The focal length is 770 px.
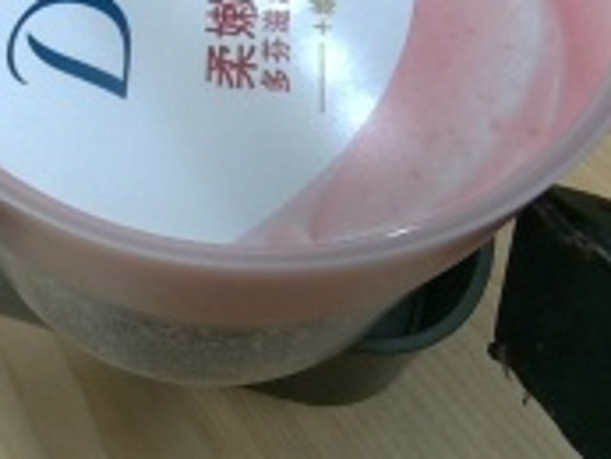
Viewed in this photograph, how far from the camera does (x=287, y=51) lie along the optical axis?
6.9 cm

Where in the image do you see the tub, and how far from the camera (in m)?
[252, 15], 0.070 m

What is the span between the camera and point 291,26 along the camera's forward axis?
0.07 m

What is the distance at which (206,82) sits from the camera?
67 mm

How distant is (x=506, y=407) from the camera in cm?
19.3

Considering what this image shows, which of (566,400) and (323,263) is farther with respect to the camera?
(566,400)

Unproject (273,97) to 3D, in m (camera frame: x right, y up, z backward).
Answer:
(-0.003, 0.012, -0.068)

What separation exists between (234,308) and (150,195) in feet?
0.05

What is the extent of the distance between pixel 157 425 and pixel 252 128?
0.400 feet

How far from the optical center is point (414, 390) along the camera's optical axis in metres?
0.19

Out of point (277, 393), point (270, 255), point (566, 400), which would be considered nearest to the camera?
point (270, 255)

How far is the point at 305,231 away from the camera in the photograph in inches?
2.48

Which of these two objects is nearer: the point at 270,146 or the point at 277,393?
the point at 270,146

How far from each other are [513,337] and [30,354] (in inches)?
4.53

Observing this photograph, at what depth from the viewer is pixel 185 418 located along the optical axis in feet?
0.57

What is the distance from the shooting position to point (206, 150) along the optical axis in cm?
6.5

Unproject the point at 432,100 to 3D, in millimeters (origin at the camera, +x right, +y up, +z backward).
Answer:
(11, 11, -70)

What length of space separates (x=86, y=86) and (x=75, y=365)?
4.80 inches
